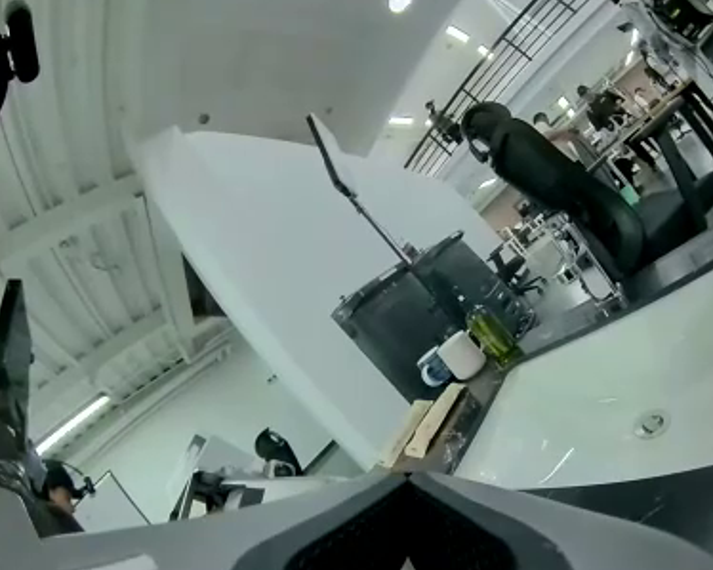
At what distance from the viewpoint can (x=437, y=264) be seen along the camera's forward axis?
6.578 feet

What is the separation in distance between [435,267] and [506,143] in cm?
122.5

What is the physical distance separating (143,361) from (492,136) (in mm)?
4203

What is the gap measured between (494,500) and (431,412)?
502 mm

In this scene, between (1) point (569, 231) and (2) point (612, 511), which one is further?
(1) point (569, 231)

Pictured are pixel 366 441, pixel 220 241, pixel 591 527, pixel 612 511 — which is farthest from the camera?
pixel 220 241

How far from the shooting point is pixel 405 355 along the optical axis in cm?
139.5

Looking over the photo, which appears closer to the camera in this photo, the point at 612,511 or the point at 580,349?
the point at 612,511

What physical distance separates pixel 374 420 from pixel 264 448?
131.9 cm

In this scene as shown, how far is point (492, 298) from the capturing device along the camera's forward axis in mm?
1990

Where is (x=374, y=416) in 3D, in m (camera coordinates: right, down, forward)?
(0.058, 0.495, 1.019)

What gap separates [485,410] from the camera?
16.69 inches

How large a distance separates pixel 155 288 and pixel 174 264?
594 mm

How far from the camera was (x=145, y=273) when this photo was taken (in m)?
2.442

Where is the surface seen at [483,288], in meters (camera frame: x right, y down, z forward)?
(0.933, 0.011, 2.010)

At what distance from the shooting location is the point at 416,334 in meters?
1.461

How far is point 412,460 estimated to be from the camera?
0.449 meters

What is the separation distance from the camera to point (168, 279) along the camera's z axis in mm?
2424

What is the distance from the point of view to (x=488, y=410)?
0.422 m

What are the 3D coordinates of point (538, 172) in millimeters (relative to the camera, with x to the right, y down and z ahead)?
(562, -381, 798)

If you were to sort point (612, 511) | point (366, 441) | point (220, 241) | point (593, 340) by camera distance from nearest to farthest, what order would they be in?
point (612, 511), point (593, 340), point (366, 441), point (220, 241)

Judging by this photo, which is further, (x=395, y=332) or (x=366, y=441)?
(x=395, y=332)

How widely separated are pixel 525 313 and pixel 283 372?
1.867 meters
